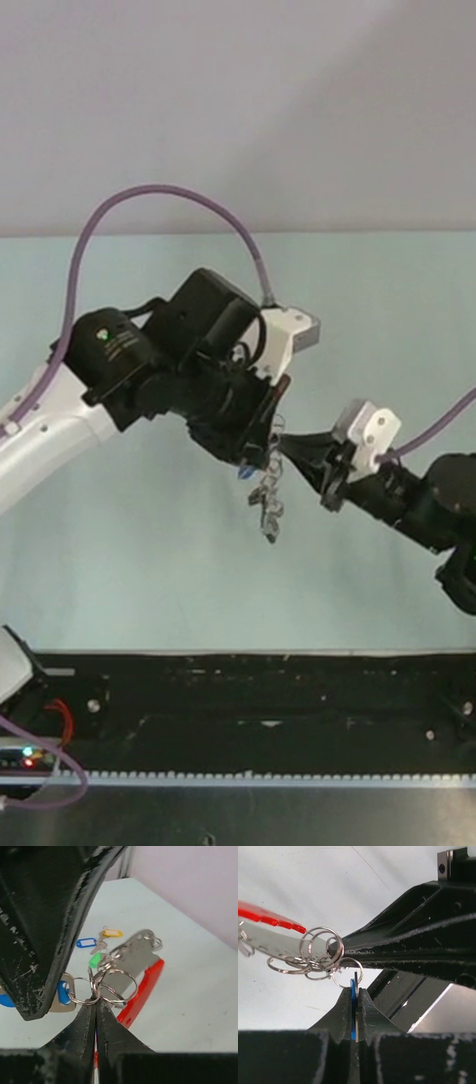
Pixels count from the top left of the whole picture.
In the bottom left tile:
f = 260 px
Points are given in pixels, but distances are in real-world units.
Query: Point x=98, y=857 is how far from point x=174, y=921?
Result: Around 65.7cm.
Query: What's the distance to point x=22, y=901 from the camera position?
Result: Around 10.1cm.
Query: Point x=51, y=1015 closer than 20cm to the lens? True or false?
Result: False.
